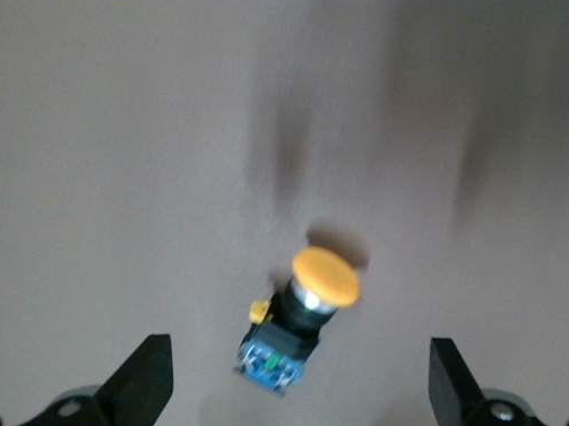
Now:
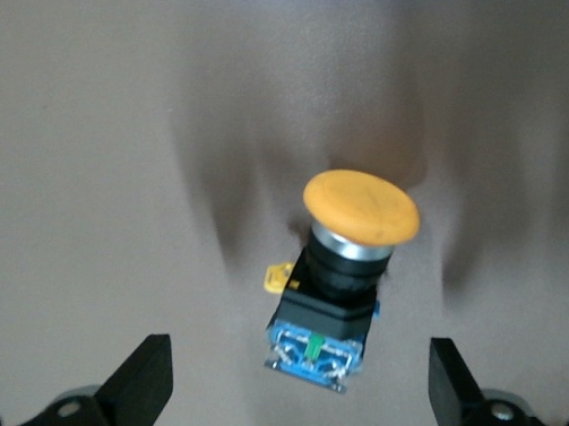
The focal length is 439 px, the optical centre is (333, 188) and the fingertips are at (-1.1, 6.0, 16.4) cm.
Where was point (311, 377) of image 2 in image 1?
[263, 383]
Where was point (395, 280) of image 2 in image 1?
[331, 325]
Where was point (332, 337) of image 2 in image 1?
[287, 356]
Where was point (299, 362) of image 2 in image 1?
[258, 370]
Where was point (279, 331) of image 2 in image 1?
[251, 346]
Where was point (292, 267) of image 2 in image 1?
[268, 304]
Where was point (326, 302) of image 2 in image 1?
[290, 332]
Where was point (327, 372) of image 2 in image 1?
[275, 381]
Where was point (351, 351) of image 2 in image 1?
[296, 368]
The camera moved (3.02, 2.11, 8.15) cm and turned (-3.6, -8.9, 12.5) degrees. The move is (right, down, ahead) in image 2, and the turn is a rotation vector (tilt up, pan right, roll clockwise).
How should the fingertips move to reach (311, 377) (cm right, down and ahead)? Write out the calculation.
In image 1: (263, 383)
Lens distortion: small
Without the rotation = (263, 383) rotated by (3.6, 8.9, -12.5) degrees = (372, 353)
Shift in x = 372 - 311 = 61 px
Pixels from centre = 372 - 333 = 39 px
Depth = (focal length × move right - pixels from centre × move ahead) / shift = (439 × 3.02 - 39 × 8.15) / 61 = (1325.78 - 317.85) / 61 = 1007.93 / 61 = 16.5 cm
Right of the camera = (x - centre x) × depth / focal length = (311 - 333) × 16.5 / 439 = -0.8 cm
Down from the camera = (y - centre y) × depth / focal length = (377 - 188) × 16.5 / 439 = 7.1 cm
From the fingertips = (right, down, depth) - fingertips = (-0.8, 7.1, 16.5) - (-1.1, 6.0, 16.4) = (0.3, 1.1, 0.1) cm
Between the fingers? maybe
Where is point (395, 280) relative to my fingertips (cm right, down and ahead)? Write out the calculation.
In image 1: (331, 325)
Lens distortion: small
Without the rotation = (331, 325) rotated by (3.6, 8.9, -12.5) degrees = (426, 287)
Shift in x = 426 - 395 = 31 px
Pixels from centre = 426 - 333 = 93 px
Depth = (focal length × move right - pixels from centre × move ahead) / shift = (439 × 3.02 - 93 × 8.15) / 31 = (1325.78 - 757.95) / 31 = 567.83 / 31 = 18.3 cm
Right of the camera = (x - centre x) × depth / focal length = (395 - 333) × 18.3 / 439 = 2.6 cm
Down from the camera = (y - centre y) × depth / focal length = (280 - 188) × 18.3 / 439 = 3.8 cm
From the fingertips = (right, down, depth) - fingertips = (2.6, 3.8, 18.3) - (-1.1, 6.0, 16.4) = (3.7, -2.2, 1.9) cm
Between the fingers? no
